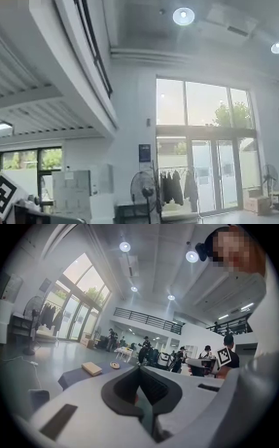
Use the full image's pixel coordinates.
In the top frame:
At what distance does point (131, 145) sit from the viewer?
3810 mm

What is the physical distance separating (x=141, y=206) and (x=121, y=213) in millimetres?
483

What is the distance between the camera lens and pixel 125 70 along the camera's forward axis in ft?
15.735

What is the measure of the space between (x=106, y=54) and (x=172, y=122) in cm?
259.3

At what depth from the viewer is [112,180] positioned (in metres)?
3.380

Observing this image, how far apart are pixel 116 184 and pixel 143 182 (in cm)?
65.2

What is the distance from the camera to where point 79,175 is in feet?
10.339

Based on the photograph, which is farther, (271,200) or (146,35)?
(146,35)

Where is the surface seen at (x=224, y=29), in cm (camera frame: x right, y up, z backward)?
(220.4, 258.0, -377.6)

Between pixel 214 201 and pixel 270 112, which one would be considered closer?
pixel 214 201

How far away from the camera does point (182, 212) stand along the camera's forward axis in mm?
3165

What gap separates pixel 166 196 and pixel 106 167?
1562 mm

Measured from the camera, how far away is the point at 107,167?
3279 millimetres

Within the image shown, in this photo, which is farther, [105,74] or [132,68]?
[132,68]

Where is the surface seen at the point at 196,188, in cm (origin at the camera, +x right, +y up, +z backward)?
(140.8, -197.9, -326.3)

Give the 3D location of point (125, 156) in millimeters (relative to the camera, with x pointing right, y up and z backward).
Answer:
(-375, -1072, -3694)

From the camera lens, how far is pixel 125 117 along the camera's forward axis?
13.608 feet

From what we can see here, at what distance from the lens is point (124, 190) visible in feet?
10.955

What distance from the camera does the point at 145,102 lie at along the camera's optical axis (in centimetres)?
433.6

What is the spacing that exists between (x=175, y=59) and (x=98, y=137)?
3.115 metres

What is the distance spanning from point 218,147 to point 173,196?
212.7cm
